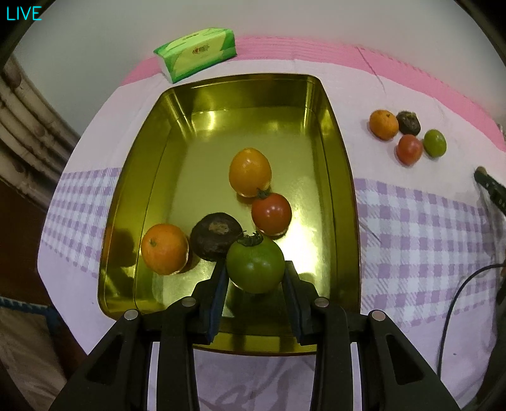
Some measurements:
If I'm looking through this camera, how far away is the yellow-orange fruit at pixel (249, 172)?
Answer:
approx. 13.8 centimetres
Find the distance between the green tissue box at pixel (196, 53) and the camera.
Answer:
approx. 23.3 centimetres
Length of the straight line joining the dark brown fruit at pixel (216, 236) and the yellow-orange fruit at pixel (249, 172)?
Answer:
approx. 5.1 centimetres
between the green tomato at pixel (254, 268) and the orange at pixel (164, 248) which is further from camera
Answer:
the orange
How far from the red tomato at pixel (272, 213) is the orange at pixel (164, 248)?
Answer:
approx. 7.9 centimetres
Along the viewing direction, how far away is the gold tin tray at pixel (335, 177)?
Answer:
approx. 14.5 centimetres
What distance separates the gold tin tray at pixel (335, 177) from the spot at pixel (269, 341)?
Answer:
approx. 13.0 centimetres
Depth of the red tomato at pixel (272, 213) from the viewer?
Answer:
approx. 13.1 centimetres
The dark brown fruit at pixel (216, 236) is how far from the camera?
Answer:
approx. 13.0 centimetres
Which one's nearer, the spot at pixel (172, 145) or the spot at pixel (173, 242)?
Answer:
the spot at pixel (173, 242)
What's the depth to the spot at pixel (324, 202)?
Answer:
approx. 15.8 centimetres
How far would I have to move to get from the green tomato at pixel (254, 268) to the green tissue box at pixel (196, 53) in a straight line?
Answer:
approx. 33.8 centimetres
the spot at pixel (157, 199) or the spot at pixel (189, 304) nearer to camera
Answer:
the spot at pixel (189, 304)
